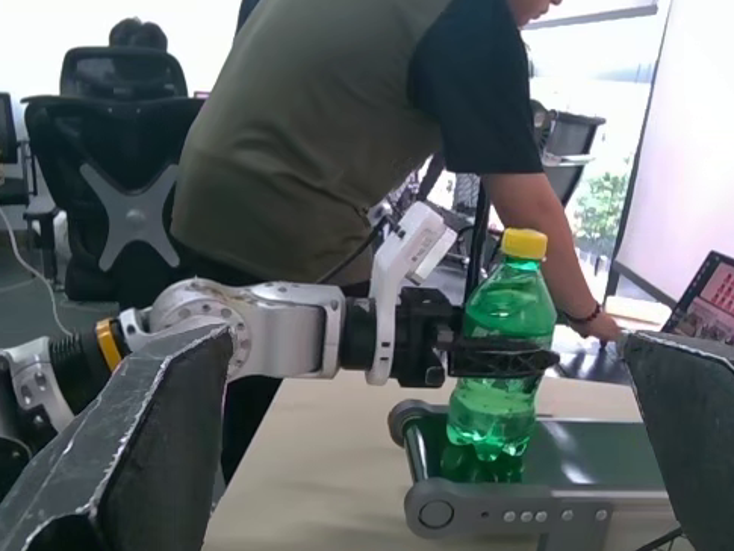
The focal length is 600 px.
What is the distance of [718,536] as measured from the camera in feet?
0.25

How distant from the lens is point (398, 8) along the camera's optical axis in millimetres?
767

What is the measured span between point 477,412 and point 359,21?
56.6cm

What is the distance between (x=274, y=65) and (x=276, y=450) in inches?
20.49

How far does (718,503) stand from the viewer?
7.5cm

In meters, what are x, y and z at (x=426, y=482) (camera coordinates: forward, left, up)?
(0.368, -0.037, -0.129)

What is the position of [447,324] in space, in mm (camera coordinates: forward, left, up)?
(385, -52, -32)

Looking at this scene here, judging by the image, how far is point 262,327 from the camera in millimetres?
362

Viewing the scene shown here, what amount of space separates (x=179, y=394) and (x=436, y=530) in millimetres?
328

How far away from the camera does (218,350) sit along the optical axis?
0.09 meters

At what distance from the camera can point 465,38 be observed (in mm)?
771

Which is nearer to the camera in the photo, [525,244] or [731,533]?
[731,533]

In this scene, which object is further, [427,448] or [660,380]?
[427,448]

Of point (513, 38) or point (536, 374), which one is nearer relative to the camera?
point (536, 374)

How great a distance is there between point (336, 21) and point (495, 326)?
0.55 meters

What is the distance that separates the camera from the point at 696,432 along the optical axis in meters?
0.08

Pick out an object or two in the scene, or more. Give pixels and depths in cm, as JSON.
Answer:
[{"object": "person", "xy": [377, 97], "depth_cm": 81.0}]

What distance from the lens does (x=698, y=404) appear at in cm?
7.9
